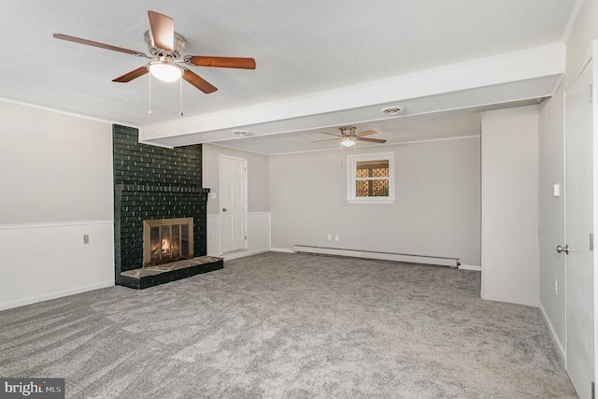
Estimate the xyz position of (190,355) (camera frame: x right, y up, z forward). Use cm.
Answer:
(-88, -126, 259)

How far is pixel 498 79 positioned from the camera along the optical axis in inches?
106

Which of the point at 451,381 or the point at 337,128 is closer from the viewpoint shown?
the point at 451,381

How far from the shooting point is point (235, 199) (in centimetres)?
713

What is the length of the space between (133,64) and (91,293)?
323 cm

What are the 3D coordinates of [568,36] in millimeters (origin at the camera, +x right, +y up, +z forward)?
(1925, 1161, 2297)

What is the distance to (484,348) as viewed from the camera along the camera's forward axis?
8.89 feet

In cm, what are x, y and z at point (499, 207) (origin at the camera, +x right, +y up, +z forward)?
(242, -10, 389)

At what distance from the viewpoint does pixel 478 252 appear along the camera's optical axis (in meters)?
5.72

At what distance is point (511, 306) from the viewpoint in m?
3.71

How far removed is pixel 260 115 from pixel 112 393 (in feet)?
10.0

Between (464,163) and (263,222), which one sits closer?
(464,163)

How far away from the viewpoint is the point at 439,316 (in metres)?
3.46

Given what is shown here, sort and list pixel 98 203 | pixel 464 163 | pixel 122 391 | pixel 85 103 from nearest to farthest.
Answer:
pixel 122 391 < pixel 85 103 < pixel 98 203 < pixel 464 163

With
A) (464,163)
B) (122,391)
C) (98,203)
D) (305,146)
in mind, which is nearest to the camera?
(122,391)

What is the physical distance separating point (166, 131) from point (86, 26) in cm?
269

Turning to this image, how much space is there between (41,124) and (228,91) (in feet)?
8.54

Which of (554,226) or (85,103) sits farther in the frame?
(85,103)

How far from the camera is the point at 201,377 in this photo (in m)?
2.27

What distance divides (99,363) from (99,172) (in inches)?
123

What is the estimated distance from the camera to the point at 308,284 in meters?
4.79

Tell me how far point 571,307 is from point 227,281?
4075mm

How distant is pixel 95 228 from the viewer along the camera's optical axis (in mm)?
4664
